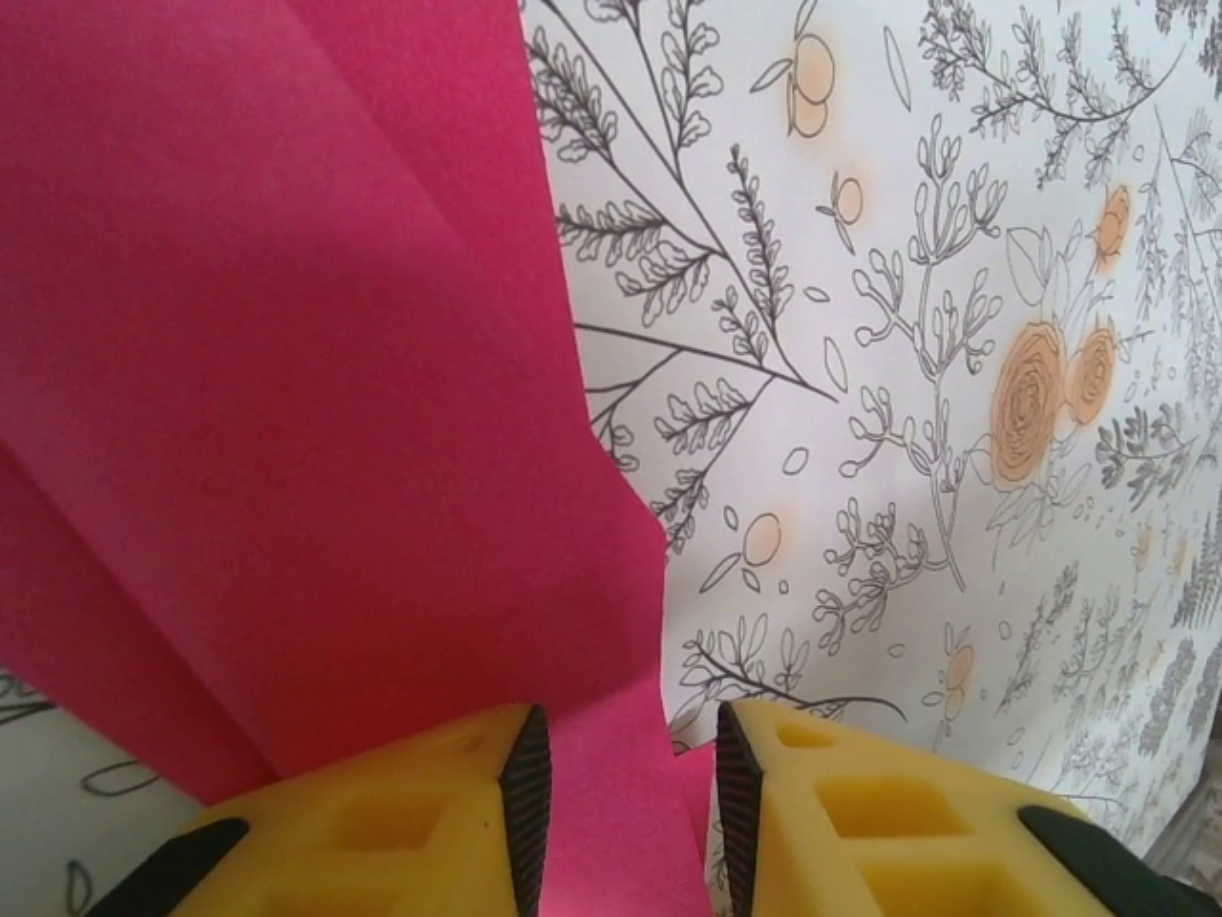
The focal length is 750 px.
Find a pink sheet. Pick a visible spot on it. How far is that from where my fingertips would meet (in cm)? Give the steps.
Where the fingertips would meet: pixel (631, 732), depth ≈ 9.4 cm
Pink sheet: pixel (294, 415), depth ≈ 6.5 cm
Ahead = object depth - fingertip depth = 6.5 - 9.4 = -2.9 cm
Right of the fingertips ≈ -3.0 cm
Down from the fingertips ≈ -3.8 cm
Total distance = √(ahead² + right² + down²) = √((-2.9)² + (-3.0)² + (-3.8)²) = 5.6 cm
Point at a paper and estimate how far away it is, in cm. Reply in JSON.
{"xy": [892, 249], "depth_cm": 12.7}
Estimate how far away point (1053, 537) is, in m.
0.20
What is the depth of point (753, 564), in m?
0.12
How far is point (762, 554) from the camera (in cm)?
12.0
